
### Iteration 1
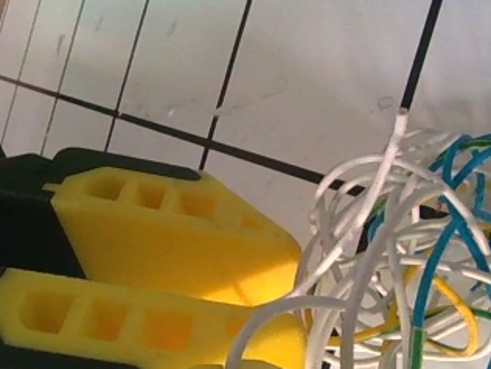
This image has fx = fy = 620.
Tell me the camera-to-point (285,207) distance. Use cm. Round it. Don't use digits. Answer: Twenty-three centimetres
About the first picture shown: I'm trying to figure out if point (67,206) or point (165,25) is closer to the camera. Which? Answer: Point (67,206)
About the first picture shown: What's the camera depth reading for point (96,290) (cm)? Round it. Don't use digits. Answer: Twelve centimetres

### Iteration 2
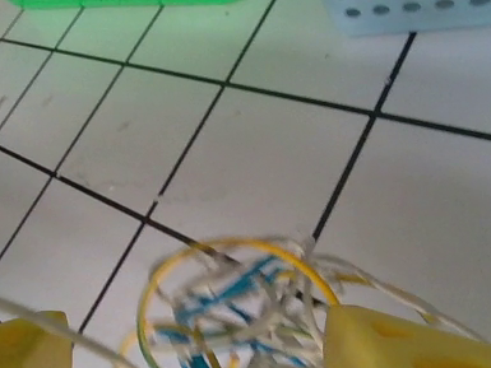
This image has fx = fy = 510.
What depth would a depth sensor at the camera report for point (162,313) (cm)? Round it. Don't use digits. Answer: Twenty-six centimetres
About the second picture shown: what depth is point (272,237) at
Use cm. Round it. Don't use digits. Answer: Twenty-five centimetres

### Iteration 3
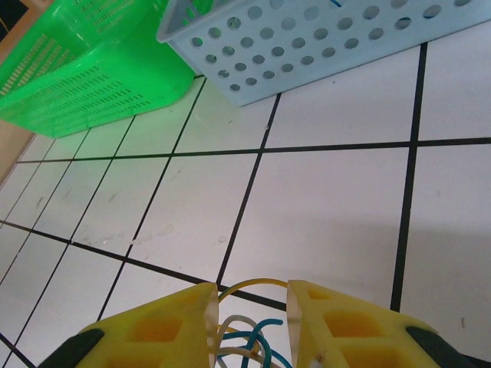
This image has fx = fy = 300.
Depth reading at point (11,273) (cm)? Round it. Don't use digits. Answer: Thirty-four centimetres

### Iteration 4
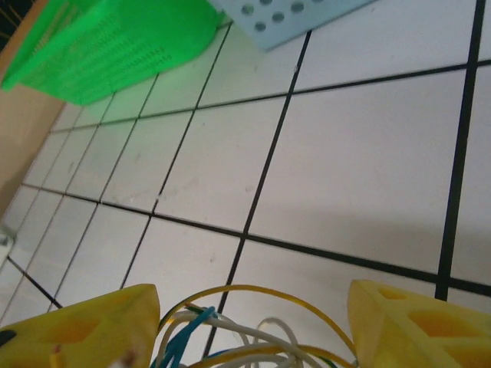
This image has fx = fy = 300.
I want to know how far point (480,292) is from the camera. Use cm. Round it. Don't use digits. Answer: Ten centimetres
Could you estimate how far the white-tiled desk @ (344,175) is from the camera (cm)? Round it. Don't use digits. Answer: Fifteen centimetres
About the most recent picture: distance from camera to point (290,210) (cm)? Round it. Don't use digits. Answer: Seventeen centimetres
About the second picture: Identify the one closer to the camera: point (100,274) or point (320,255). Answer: Point (320,255)
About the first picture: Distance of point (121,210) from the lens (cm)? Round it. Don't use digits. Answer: Fifteen centimetres
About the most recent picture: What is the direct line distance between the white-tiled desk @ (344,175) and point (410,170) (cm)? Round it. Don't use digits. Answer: Three centimetres
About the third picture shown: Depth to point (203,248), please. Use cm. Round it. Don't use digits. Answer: Twenty-one centimetres
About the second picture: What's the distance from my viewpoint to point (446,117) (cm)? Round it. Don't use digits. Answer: Twenty-five centimetres
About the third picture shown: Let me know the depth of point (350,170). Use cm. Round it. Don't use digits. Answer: Eighteen centimetres
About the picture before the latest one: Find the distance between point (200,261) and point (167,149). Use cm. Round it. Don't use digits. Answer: Thirteen centimetres
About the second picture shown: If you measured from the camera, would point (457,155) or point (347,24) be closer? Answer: Point (457,155)
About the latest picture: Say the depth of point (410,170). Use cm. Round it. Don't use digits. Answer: Fourteen centimetres
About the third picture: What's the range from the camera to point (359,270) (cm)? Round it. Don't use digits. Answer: Fifteen centimetres
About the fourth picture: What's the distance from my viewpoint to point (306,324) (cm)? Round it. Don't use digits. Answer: Fourteen centimetres
